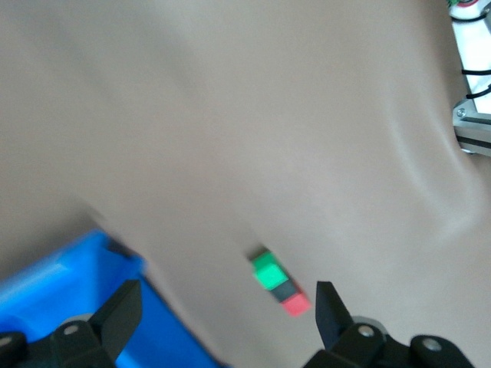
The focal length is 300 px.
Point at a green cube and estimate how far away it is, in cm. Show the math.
Location: (270, 274)
Edges: (259, 257), (277, 286)
Size in pixels = √((277 − 259)² + (286 − 257)²) = 34 px
Real size ≈ 5.2 cm
Distance = focal length × real size ÷ size in pixels = 300 × 5.2 ÷ 34 = 45.9 cm
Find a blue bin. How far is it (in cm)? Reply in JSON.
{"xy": [70, 283], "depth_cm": 44.5}
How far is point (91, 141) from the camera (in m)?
0.39
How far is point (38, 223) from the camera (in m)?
0.42
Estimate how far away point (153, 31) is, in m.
0.36
